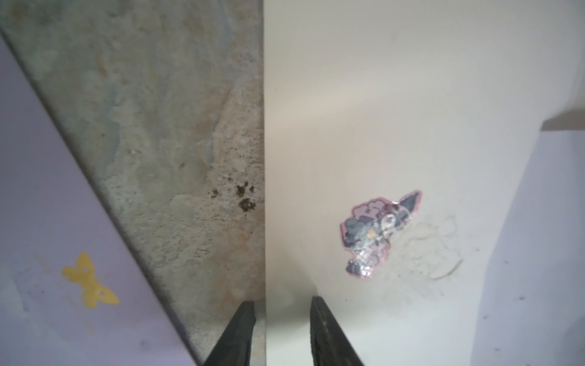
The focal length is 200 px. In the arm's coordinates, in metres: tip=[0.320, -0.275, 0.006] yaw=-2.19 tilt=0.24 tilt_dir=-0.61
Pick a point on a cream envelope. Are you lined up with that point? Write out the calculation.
Cream envelope: pixel (413, 94)
Where the gripper would land: (280, 312)
Error right in the picture ≈ 0.046 m
Error up in the picture ≈ 0.087 m
Picture right, in the arm's axes = (cos(yaw), sin(yaw)) = (cos(-2.19), sin(-2.19)) = (-0.580, -0.814)
Picture up, in the arm's axes = (-sin(yaw), cos(yaw)) = (0.814, -0.580)
Move = error right × picture right + error up × picture up = 0.046 × (-0.580, -0.814) + 0.087 × (0.814, -0.580) = (0.044, -0.088) m
Goal = tip + move = (0.320, -0.275) + (0.044, -0.088) = (0.364, -0.363) m
Distance to move = √(0.044² + (-0.088)²) = 0.098 m
Lined up (within 0.02 m)? 0.098 ≥ 0.02, so no
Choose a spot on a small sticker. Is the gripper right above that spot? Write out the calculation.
Small sticker: pixel (378, 217)
Where the gripper would land: (280, 312)
Error right in the picture ≈ 0.040 m
Error up in the picture ≈ 0.043 m
Picture right, in the arm's axes = (cos(yaw), sin(yaw)) = (cos(-2.19), sin(-2.19)) = (-0.580, -0.814)
Picture up, in the arm's axes = (-sin(yaw), cos(yaw)) = (0.814, -0.580)
Move = error right × picture right + error up × picture up = 0.040 × (-0.580, -0.814) + 0.043 × (0.814, -0.580) = (0.012, -0.057) m
Goal = tip + move = (0.320, -0.275) + (0.012, -0.057) = (0.332, -0.332) m
Distance to move = √(0.012² + (-0.057)²) = 0.058 m
Lined up (within 0.02 m)? 0.058 ≥ 0.02, so no
